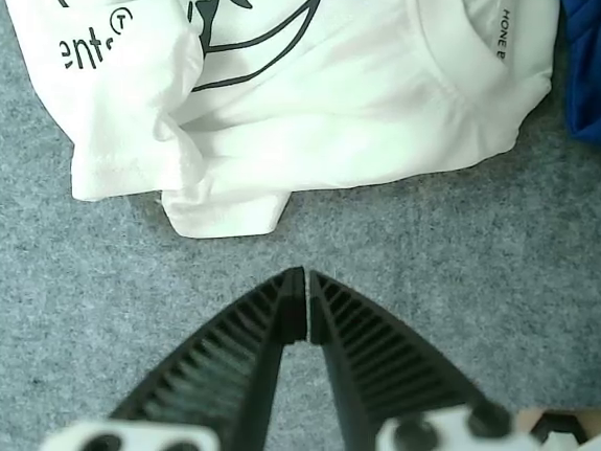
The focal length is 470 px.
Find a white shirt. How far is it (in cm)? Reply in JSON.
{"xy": [314, 85], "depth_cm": 20.2}
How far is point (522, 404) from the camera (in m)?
0.214
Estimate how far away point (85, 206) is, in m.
0.254
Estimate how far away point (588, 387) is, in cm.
20.7
